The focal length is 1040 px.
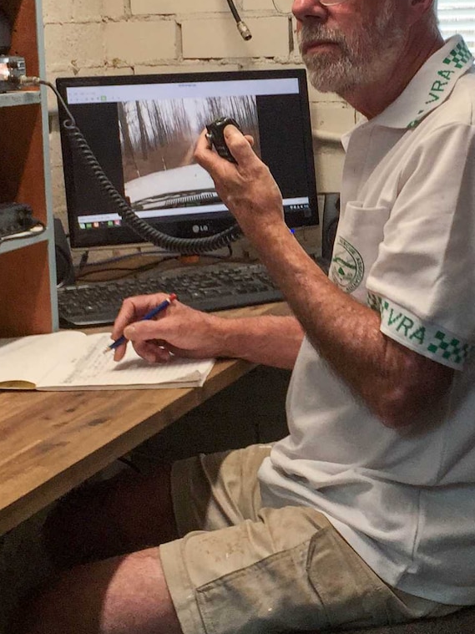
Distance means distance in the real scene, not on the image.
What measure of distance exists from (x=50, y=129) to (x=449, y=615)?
1551mm

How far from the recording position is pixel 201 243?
2124 millimetres

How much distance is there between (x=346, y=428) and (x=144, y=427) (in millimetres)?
267

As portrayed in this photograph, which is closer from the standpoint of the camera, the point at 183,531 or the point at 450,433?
the point at 450,433

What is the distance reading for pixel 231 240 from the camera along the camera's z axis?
2203 millimetres

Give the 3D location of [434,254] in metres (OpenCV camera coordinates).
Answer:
(0.23, -0.07, 1.20)

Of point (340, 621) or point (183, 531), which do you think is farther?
point (183, 531)

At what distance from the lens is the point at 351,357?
1.27 metres

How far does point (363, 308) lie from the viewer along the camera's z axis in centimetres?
129

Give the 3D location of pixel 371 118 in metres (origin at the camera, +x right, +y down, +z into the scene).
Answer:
(0.20, -0.29, 1.52)

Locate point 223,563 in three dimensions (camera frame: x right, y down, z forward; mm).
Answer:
(-18, 311, 1309)

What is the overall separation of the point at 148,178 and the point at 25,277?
0.52m

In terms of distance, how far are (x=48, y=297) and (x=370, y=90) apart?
654 millimetres

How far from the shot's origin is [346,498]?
135cm

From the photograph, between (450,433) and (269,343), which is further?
(269,343)

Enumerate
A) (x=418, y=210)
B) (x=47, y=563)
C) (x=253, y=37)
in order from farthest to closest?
(x=253, y=37) > (x=47, y=563) > (x=418, y=210)

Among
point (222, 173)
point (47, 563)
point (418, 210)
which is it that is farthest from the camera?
point (47, 563)

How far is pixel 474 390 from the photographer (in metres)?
1.29

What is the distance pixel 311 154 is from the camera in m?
2.34

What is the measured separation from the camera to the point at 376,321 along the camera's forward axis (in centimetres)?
127

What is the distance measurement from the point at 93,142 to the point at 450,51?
37.7 inches

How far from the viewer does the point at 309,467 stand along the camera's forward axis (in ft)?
4.63

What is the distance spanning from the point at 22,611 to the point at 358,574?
462mm
